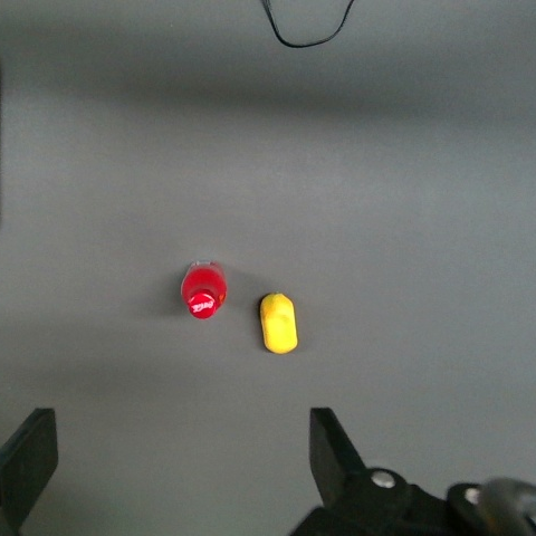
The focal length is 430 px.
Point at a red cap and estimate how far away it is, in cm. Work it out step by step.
Location: (201, 304)
Edges: (192, 314), (211, 295)
Apparent size = √((211 - 192)² + (314 - 295)²) = 27 px
Actual size ≈ 2.6 cm
Distance from the camera = focal length × actual size / apparent size = 430 × 2.6 / 27 = 41.4 cm
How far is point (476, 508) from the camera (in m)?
0.087
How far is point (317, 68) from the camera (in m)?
0.560
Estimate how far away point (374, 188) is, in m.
0.580
